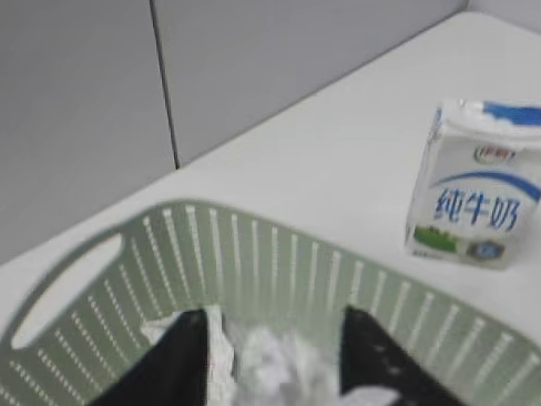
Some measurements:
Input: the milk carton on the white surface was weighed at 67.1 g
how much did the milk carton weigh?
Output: the milk carton weighed 67.1 g.
Input: Does the surface at (102, 239) sit beyond the 0.16 m mark from the camera? Return a boolean.
Output: true
Input: Is the surface at (231, 346) nearer to the point the photo was taken from than the surface at (128, 240)? Return a boolean.
Output: false
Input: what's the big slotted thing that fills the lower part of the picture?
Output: a pale green plastic basket
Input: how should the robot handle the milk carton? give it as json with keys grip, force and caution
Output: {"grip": "by its flat sides", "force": "gentle", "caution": "keep it upright and don't squeeze, it may be full"}
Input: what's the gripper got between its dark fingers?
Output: a crumpled white tissue, it looks like
Input: From the camera's viewpoint, is the surface at (370, 192) closer in than the basket seen at (273, 255)? Return a boolean.
Output: false
